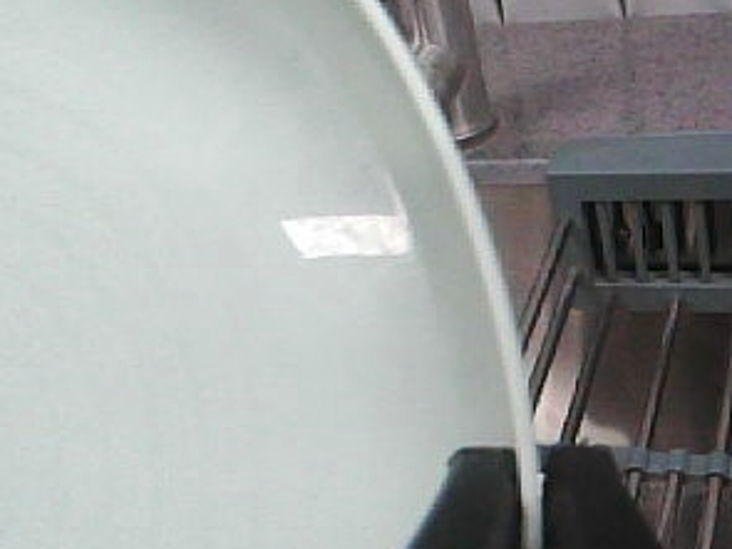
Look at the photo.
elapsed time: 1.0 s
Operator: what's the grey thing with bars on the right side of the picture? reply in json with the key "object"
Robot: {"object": "dish rack"}
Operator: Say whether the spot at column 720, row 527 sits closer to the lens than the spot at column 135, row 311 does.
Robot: no
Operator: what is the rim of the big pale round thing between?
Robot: the black gripper fingers
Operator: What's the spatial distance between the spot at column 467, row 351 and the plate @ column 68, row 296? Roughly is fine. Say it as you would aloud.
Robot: two inches
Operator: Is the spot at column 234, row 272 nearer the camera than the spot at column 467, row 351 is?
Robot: no
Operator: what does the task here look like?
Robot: it looks like a plate is being moved to or from a dish rack at the sink.
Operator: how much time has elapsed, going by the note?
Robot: the elapsed time is 1.0 s.
